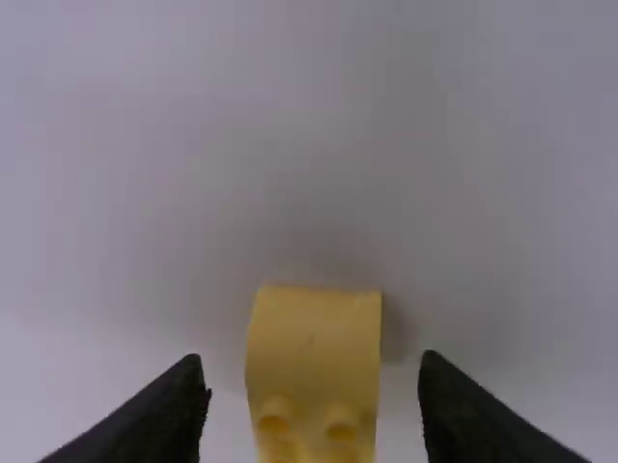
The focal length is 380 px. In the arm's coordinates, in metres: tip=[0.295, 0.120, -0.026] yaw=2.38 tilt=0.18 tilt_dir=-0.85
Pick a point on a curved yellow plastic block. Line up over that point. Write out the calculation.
Curved yellow plastic block: at (312, 373)
Going straight down, the gripper lands at: (312, 374)
Offset right in the picture ≈ 0.002 m
Offset up in the picture ≈ 0.011 m
Picture right, in the arm's axes = (cos(yaw), sin(yaw)) = (cos(2.38), sin(2.38)) = (-0.724, 0.690)
Picture up, in the arm's axes = (-sin(yaw), cos(yaw)) = (-0.690, -0.724)
Move = offset right · picture right + offset up · picture up = 0.002 · (-0.724, 0.690) + 0.011 · (-0.690, -0.724) = (-0.009, -0.007) m
New position = tip + move = (0.295, 0.120) + (-0.009, -0.007) = (0.286, 0.113) m
Length of the move = √((-0.009)² + (-0.007)²) = 0.011 m
Lined up to begin with (within 0.02 m)? 0.011 < 0.02, so yes
